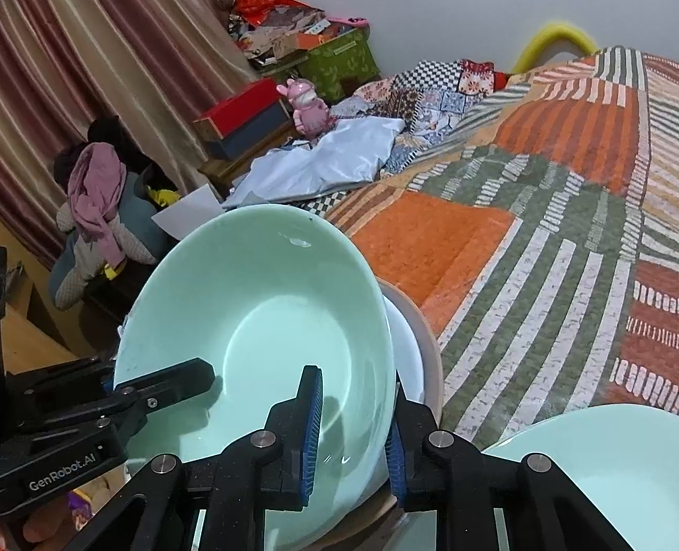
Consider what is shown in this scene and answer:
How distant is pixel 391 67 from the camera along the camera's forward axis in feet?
4.966

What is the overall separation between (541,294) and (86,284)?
1473 mm

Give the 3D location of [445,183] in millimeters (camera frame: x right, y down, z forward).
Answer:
(99, -88, 288)

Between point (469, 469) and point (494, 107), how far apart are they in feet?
1.731

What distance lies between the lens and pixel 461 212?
0.256 metres

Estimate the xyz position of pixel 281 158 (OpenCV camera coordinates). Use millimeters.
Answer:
(-154, -314, 820)

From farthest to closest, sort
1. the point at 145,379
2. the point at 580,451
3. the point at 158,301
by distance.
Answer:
the point at 158,301
the point at 145,379
the point at 580,451

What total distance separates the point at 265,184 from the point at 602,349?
2.467 ft

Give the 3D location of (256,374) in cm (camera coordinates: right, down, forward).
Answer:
(-4.3, 5.0, 15.6)

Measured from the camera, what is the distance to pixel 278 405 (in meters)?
0.091

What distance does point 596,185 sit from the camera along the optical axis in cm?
24.0

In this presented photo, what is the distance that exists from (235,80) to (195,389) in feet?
5.690

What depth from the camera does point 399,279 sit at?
232 mm

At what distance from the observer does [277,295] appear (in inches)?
6.54

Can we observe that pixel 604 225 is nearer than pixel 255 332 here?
No

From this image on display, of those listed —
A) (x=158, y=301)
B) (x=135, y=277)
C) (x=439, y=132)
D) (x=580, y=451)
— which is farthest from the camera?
(x=135, y=277)

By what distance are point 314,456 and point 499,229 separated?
21.7 cm

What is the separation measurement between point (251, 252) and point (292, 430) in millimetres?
102

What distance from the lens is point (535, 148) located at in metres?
0.281

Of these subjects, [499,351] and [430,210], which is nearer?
[499,351]

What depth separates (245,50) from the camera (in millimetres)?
1362

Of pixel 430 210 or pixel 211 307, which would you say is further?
pixel 430 210

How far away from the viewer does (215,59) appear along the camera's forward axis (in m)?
1.315
